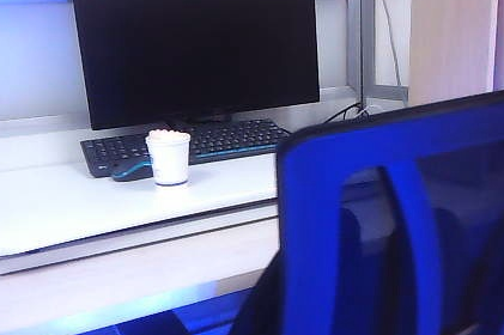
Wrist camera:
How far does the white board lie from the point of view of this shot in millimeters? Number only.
929
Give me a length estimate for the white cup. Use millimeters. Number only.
100
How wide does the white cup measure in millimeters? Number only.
67
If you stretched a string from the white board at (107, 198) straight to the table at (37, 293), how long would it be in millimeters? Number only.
239
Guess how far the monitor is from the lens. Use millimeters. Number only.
1218
